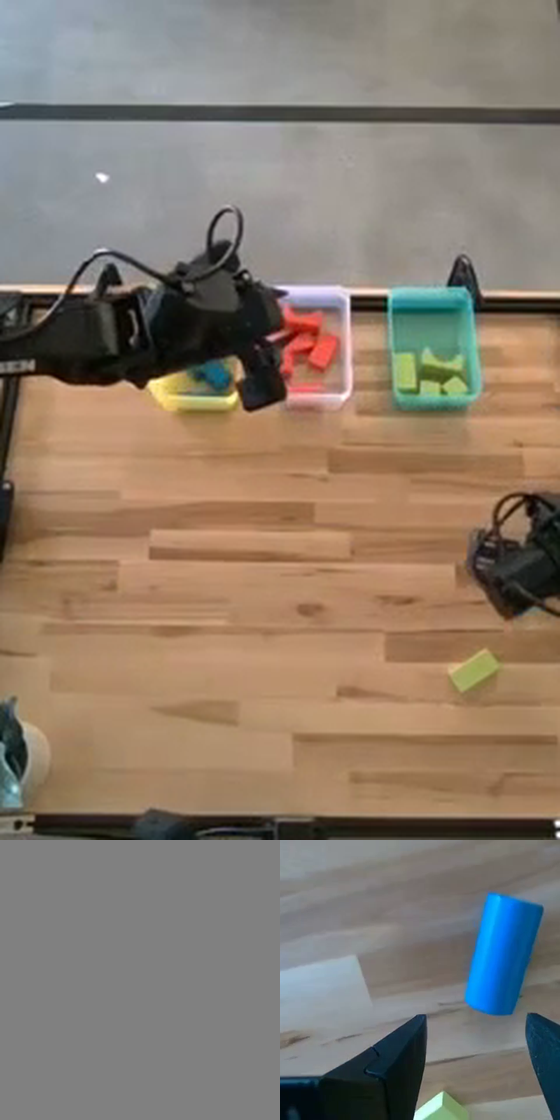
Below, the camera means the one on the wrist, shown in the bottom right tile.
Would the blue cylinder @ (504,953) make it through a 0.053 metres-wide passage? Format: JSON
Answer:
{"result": true}
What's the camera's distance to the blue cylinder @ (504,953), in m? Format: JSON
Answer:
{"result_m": 0.132}
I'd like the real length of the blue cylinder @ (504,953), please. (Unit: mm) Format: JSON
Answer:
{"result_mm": 62}
